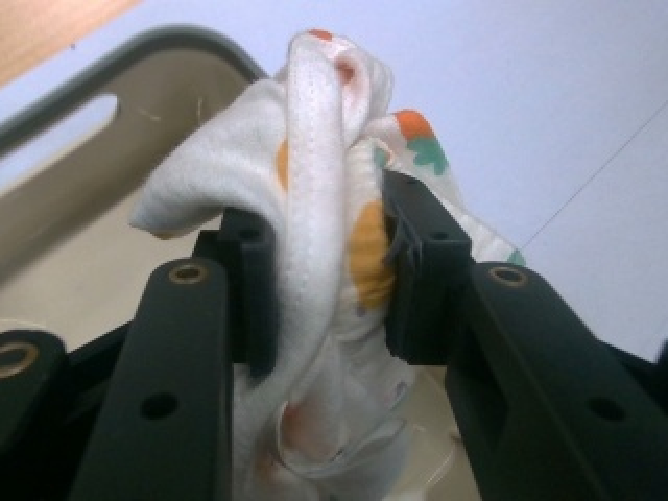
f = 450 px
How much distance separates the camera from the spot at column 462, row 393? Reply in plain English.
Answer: The spot at column 462, row 393 appears at a camera distance of 8.5 centimeters.
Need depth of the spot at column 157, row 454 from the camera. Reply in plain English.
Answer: The spot at column 157, row 454 appears at a camera distance of 4.7 centimeters.
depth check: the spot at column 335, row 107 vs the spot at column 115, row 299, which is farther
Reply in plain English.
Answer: Between the spot at column 335, row 107 and the spot at column 115, row 299, the more distant from the lens is the spot at column 115, row 299.
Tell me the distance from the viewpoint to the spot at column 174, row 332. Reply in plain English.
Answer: The estimated depth of the spot at column 174, row 332 from the camera is 6.4 centimeters.
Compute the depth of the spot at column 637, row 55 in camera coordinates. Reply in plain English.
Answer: The spot at column 637, row 55 has a depth from the camera of 35.6 centimeters.
